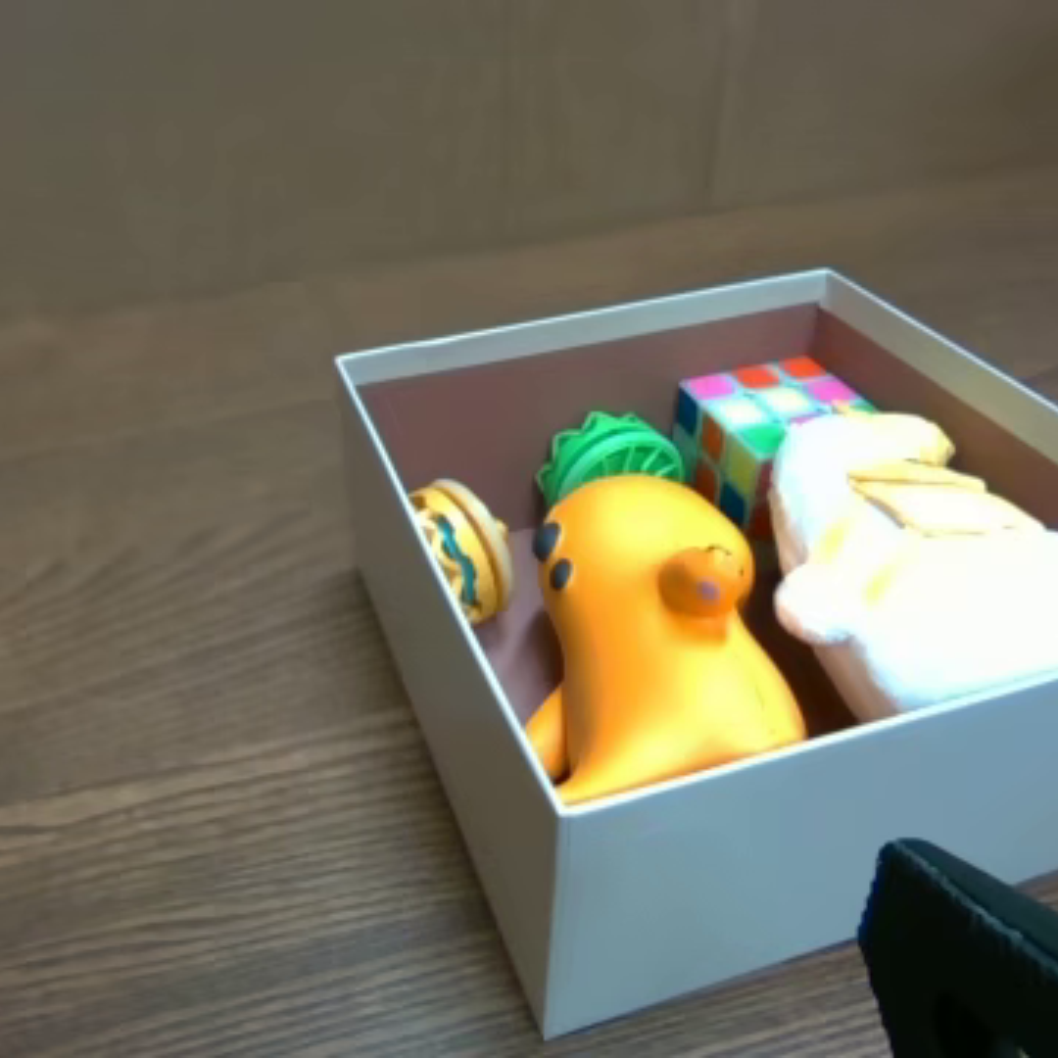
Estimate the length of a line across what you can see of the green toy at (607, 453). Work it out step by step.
Actual size ≈ 4.9 cm
Edge pixels: (539, 471), (670, 438)
Size in pixels = sqrt((670 - 539)^2 + (471 - 438)^2) = 135 px
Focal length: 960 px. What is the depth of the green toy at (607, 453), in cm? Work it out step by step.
Distance from the camera = focal length * actual size / size in pixels = 960 * 4.9 / 135 = 34.8 cm
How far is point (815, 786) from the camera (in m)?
0.190
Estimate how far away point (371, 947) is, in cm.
25.1
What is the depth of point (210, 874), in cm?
27.2
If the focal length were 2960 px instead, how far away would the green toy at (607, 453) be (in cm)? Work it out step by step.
Distance from the camera = focal length * actual size / size in pixels = 2960 * 4.9 / 135 = 107.4 cm
